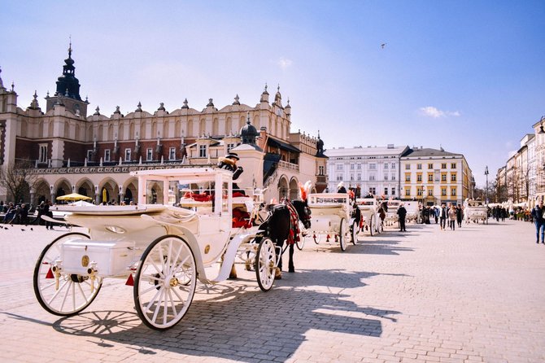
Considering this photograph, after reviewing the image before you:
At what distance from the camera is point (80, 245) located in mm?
5023

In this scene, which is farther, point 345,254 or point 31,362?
point 345,254

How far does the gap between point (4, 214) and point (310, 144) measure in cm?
4177

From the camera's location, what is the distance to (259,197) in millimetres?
14109

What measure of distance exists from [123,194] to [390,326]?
1736 inches

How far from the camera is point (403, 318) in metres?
5.71

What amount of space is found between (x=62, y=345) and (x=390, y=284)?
599 centimetres

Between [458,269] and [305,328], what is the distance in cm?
645

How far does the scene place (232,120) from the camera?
178 feet

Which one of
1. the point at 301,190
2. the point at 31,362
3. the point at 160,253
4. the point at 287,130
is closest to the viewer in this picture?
the point at 31,362

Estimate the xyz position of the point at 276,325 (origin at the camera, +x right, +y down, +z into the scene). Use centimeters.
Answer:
(5, 190, 536)

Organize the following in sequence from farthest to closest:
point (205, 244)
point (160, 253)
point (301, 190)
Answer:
1. point (301, 190)
2. point (205, 244)
3. point (160, 253)

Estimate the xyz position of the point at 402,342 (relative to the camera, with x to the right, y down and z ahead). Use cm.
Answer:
(151, 187, 475)

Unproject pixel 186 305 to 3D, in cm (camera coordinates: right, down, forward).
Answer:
(-113, 163, 536)

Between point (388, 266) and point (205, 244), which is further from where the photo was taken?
point (388, 266)

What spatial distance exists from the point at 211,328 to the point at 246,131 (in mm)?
35865

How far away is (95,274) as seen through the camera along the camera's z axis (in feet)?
16.1

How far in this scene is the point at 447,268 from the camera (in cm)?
1041

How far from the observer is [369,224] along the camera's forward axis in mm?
21703

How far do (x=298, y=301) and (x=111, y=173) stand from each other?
1722 inches

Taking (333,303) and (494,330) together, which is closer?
(494,330)

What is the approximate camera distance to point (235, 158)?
866 centimetres

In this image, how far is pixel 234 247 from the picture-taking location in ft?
22.1
